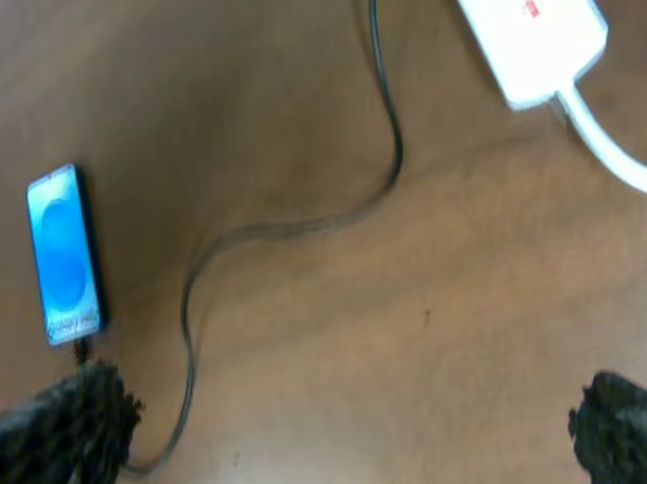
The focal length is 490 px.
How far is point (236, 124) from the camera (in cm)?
40.3
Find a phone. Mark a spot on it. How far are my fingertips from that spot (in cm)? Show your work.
Where the fingertips would meet: at (356, 391), depth ~ 9.5 cm
Phone: at (61, 237), depth ~ 45.5 cm
Forward = object depth - fingertip depth = 45.5 - 9.5 = 36.0 cm
Right of the fingertips ~ -28.0 cm
Down from the fingertips ~ -1.3 cm
Straight-line distance = sqrt(forward**2 + right**2 + down**2) = sqrt(36.0**2 + (-28.0)**2 + (-1.3)**2) = 45.6 cm
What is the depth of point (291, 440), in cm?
35.8
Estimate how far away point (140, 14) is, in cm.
45.6
